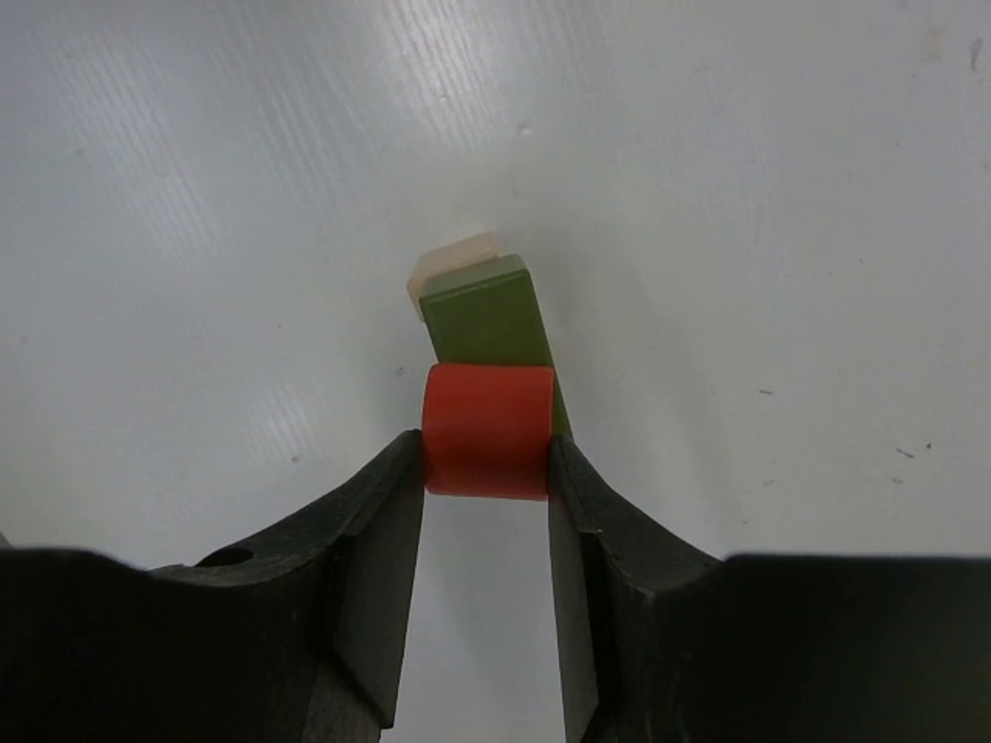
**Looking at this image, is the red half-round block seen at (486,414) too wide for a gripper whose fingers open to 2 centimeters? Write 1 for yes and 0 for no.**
1

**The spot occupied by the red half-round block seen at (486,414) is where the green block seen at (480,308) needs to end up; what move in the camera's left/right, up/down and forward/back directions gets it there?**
Right: 0.2 centimeters / down: 2.7 centimeters / back: 0.3 centimeters

